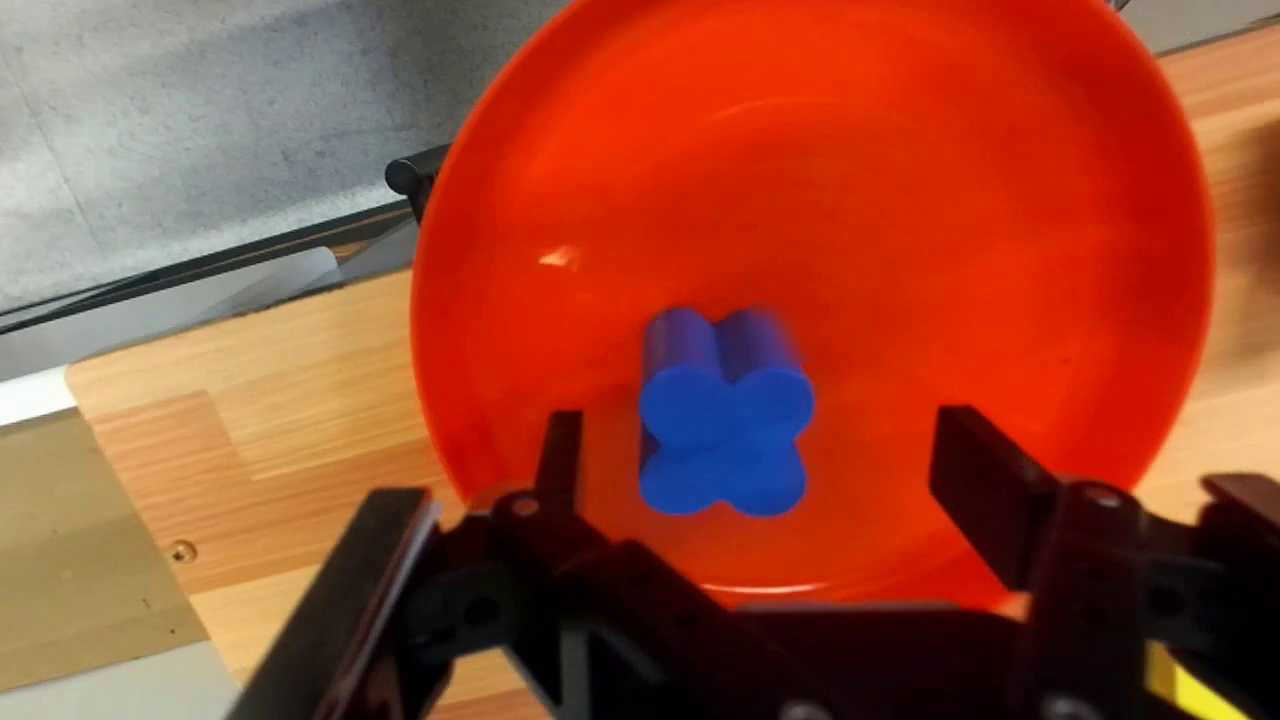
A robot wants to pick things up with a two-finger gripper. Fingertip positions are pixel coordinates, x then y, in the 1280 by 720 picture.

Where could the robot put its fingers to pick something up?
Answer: [[599, 396], [845, 406]]

